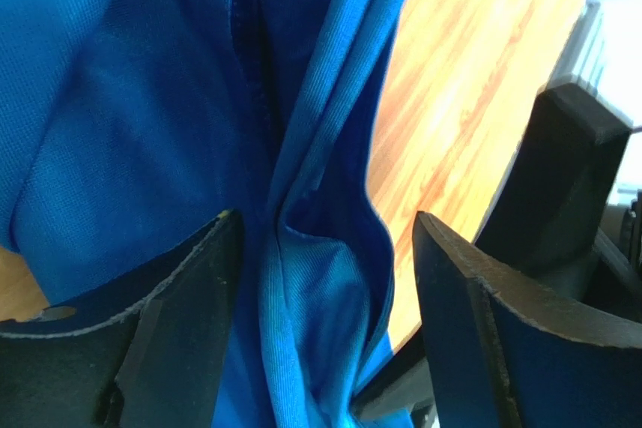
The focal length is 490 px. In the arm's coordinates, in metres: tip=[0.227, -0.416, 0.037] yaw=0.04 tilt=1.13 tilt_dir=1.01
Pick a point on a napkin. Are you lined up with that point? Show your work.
Napkin: pixel (124, 91)
Going straight down, the gripper lands at: (326, 225)
Offset right in the image ≈ -0.055 m
Offset up in the image ≈ 0.037 m
Image right, in the arm's axes = (cos(yaw), sin(yaw)) = (cos(0.04), sin(0.04)) = (0.999, 0.040)
Image up, in the arm's axes = (-sin(yaw), cos(yaw)) = (-0.040, 0.999)
Move = offset right × image right + offset up × image up = -0.055 × (0.999, 0.040) + 0.037 × (-0.040, 0.999) = (-0.056, 0.035) m
New position = tip + move = (0.227, -0.416) + (-0.056, 0.035) = (0.171, -0.381) m
Distance to move = √((-0.056)² + 0.035²) = 0.066 m
Lined up (within 0.02 m)? 0.066 ≥ 0.02, so no
